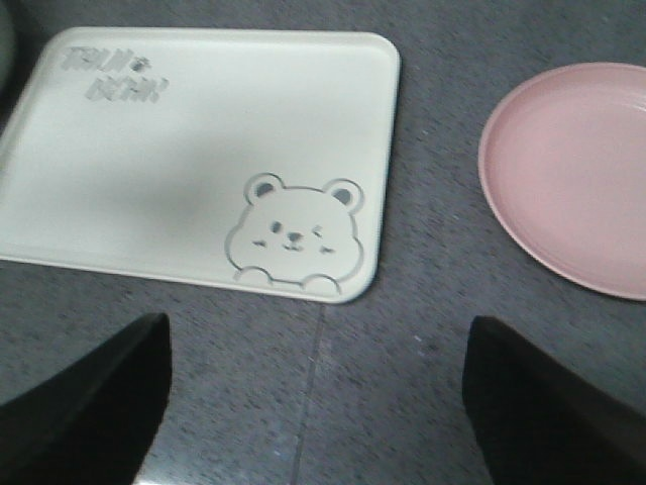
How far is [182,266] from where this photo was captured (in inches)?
16.54

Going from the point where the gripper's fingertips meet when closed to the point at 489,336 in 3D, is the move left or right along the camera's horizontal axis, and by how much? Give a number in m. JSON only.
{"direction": "right", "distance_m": 0.035}

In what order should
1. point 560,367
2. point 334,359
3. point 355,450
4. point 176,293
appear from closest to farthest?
point 560,367, point 355,450, point 334,359, point 176,293

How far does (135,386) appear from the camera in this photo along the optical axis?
0.097 metres

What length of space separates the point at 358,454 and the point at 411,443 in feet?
0.119

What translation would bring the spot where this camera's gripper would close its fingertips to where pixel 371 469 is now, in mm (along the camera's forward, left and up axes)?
(216, -33, -131)

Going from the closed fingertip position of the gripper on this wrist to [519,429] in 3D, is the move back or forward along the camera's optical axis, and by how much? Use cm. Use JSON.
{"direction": "back", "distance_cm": 2.7}

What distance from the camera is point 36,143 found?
50.6cm

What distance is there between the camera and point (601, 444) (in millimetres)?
69

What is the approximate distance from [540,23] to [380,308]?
0.323 meters

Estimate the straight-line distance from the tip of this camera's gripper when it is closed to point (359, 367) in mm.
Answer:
257

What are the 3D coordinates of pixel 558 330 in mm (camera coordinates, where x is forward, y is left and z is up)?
(356, -166, -73)

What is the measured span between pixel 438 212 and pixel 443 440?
0.564 ft

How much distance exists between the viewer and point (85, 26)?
575 mm

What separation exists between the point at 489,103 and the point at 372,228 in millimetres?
163

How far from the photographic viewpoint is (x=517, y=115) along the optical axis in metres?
0.421

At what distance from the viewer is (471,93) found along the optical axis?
1.510 ft

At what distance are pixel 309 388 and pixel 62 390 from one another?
0.982 ft

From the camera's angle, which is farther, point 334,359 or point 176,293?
point 176,293

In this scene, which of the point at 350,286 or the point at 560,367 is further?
the point at 350,286

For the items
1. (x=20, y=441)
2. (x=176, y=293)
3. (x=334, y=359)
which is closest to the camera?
(x=20, y=441)

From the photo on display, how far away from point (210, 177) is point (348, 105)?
144 millimetres

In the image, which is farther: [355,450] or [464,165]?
[464,165]

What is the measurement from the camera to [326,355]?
1.225ft

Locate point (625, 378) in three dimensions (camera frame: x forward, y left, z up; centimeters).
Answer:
(33.6, -20.1, -10.0)

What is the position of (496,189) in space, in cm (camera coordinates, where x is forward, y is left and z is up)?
(39.3, -13.6, 3.0)

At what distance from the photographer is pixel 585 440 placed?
0.072 metres
